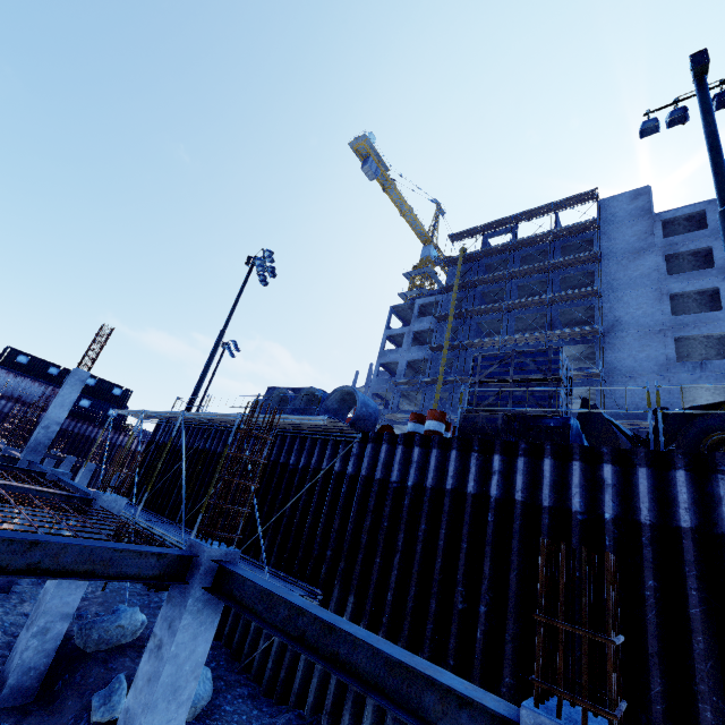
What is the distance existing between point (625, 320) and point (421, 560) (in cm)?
3150

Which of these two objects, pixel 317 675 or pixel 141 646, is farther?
pixel 141 646

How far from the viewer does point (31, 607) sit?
33.4 ft

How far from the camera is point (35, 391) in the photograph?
35.6 metres

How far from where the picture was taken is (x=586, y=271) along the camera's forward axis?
3447 centimetres

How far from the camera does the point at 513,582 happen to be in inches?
261

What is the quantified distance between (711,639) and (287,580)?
8121 millimetres

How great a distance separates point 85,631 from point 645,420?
30.7m

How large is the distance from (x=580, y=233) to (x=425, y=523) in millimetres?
38451

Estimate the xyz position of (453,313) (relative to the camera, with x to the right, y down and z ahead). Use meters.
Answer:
(9.80, -5.30, 38.97)

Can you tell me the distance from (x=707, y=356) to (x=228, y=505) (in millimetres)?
38715

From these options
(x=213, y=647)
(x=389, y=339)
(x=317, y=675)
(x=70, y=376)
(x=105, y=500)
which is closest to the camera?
(x=317, y=675)

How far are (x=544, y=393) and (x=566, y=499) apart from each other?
2.72 metres

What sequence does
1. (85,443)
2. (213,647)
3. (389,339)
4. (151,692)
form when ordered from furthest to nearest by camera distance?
(389,339), (85,443), (213,647), (151,692)

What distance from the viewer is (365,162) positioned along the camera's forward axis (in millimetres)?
54688

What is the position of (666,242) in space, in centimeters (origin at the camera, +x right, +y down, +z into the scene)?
(2610, -1026, 3111)

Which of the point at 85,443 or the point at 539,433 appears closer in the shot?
the point at 539,433

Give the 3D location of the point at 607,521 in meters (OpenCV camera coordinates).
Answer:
(4.22, 2.74, 6.23)

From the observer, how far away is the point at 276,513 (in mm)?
11023

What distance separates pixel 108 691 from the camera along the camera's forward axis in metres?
7.05

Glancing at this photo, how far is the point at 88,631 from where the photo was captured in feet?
27.3

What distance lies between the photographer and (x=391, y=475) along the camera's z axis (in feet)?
30.6
